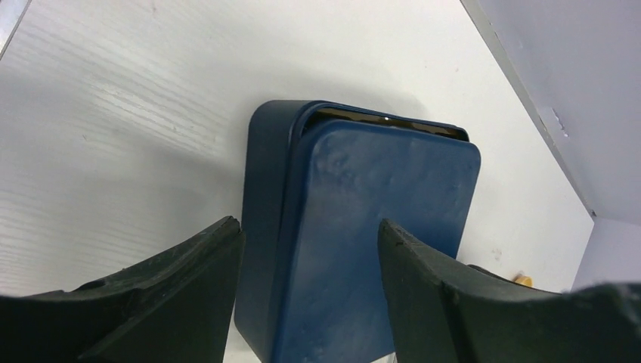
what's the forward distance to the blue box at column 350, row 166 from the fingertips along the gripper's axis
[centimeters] 5.0 centimeters
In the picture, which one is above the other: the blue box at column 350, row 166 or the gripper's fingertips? the blue box at column 350, row 166
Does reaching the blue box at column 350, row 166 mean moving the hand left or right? right
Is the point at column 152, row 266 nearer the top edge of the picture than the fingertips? no
